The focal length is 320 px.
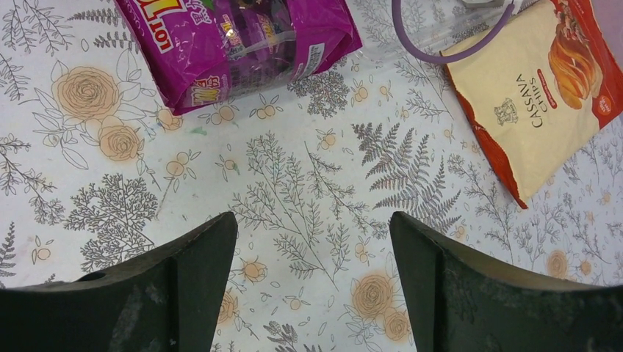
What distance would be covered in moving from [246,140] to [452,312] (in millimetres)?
219

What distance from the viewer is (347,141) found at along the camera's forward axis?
302mm

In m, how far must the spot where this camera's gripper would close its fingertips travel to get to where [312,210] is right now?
0.137

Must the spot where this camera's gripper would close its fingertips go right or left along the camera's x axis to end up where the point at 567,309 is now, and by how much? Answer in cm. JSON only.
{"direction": "right", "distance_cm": 3.9}

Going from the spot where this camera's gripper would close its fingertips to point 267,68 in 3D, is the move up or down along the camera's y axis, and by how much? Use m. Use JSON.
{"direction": "up", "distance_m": 0.097}

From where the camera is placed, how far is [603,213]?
433mm

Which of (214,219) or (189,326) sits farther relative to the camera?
(214,219)

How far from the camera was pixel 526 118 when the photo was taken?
36.2 cm

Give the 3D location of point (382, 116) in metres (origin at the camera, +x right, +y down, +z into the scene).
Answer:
(0.068, -0.063, 0.318)

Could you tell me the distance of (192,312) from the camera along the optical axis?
9.7cm

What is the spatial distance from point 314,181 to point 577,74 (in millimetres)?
358

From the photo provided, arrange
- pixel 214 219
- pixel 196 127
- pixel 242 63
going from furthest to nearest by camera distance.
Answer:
pixel 196 127 → pixel 242 63 → pixel 214 219

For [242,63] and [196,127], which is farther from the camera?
[196,127]

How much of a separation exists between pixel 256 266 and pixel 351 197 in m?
0.106

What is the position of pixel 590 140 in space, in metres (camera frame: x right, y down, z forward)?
(0.381, -0.054, 0.434)

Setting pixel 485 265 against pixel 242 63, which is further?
pixel 242 63

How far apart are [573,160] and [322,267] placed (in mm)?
377

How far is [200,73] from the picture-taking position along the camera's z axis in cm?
19.0

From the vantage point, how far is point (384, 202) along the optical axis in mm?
313

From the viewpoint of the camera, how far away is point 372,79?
12.43 inches

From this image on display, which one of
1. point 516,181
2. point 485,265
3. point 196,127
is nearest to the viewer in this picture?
point 485,265

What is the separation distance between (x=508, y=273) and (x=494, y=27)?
0.360 metres

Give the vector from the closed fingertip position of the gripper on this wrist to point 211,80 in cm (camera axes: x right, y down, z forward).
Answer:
(-6.6, -8.2, 5.4)

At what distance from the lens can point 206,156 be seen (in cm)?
25.7

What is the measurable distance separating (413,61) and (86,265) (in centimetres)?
34.5

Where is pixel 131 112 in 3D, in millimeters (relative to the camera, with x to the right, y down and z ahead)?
(-139, -51, 240)

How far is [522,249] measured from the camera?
0.376 meters
